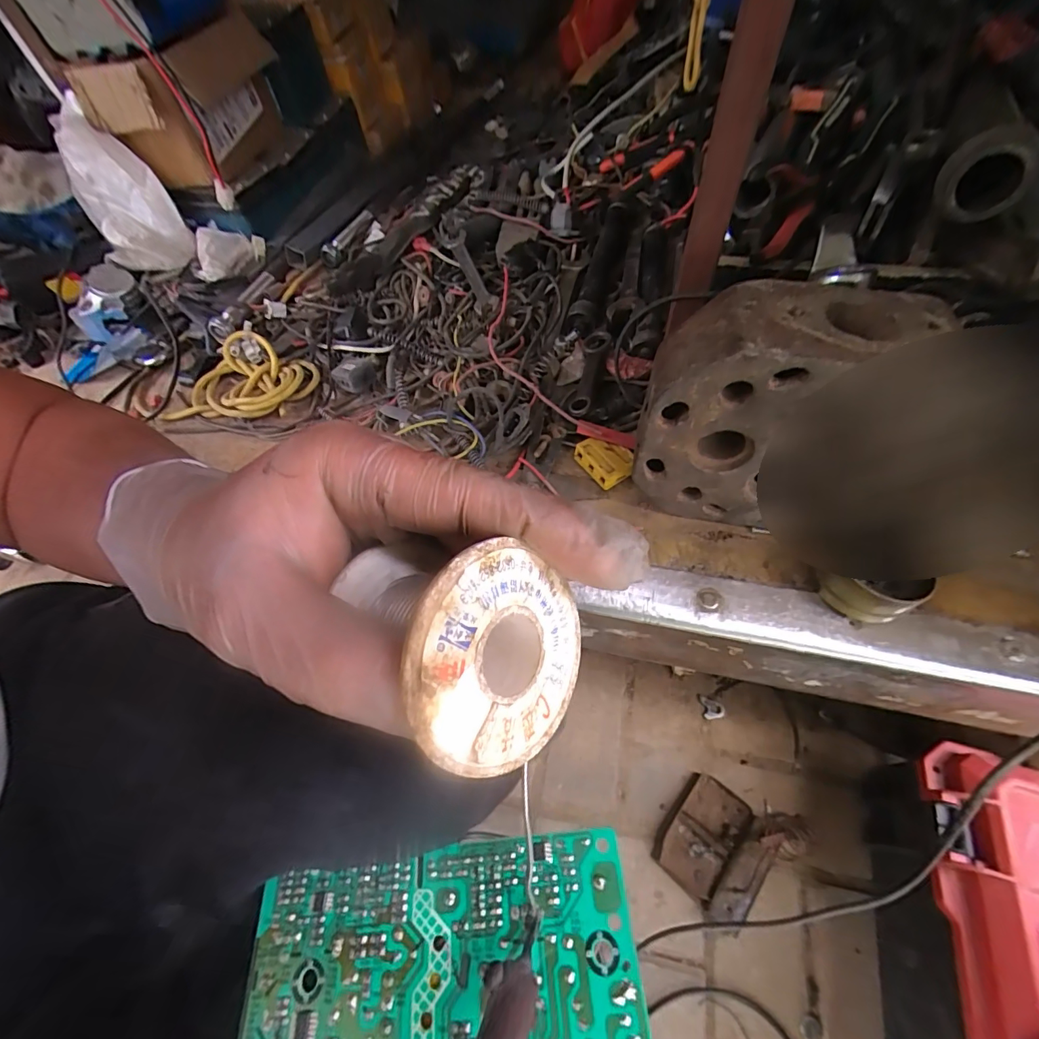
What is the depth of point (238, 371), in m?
0.473
